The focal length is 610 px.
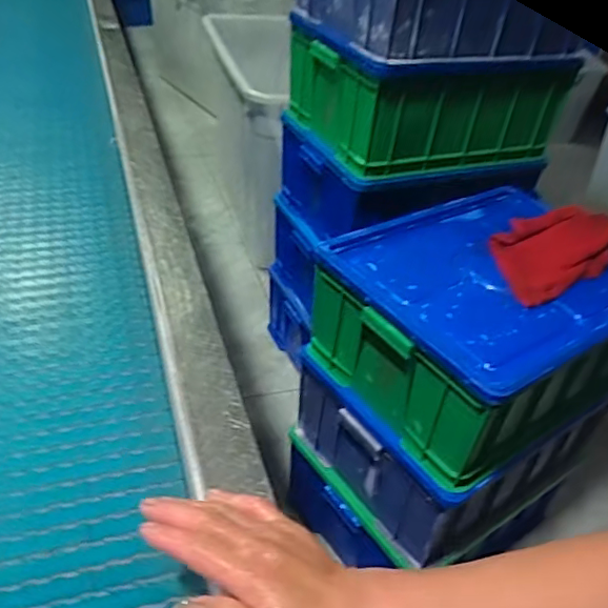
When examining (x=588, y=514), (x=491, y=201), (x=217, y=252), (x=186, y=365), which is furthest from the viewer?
(x=217, y=252)

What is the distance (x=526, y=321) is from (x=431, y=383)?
0.613 feet

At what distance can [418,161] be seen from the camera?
50.85 inches

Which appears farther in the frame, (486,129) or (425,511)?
(486,129)

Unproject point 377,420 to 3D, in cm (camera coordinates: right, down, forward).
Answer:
(12.7, 20.2, 106.2)

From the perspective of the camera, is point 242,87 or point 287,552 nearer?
point 287,552

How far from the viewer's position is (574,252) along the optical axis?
3.482 ft

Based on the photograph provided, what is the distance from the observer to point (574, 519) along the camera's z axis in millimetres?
1579

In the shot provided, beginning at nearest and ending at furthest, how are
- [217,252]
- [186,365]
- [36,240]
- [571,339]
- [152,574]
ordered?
1. [152,574]
2. [186,365]
3. [36,240]
4. [571,339]
5. [217,252]

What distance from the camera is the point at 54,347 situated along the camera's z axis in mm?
623

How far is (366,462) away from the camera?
3.727ft

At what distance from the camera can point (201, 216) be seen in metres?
2.482

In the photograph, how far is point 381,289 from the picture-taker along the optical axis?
3.253ft

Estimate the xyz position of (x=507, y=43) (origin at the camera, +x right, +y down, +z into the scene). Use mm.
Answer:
(392, -501, 1177)

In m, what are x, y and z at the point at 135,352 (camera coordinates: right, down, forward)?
(-0.173, 0.050, 0.626)

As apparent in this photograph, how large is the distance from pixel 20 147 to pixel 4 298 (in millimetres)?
366

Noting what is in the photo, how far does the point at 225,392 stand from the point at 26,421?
0.585 feet

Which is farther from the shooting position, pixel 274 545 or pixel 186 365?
pixel 186 365

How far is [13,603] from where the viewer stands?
0.421 meters

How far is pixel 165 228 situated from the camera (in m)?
0.730

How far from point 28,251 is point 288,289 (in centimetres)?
105.1

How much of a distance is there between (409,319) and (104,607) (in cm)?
63.3

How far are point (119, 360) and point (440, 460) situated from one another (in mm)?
567
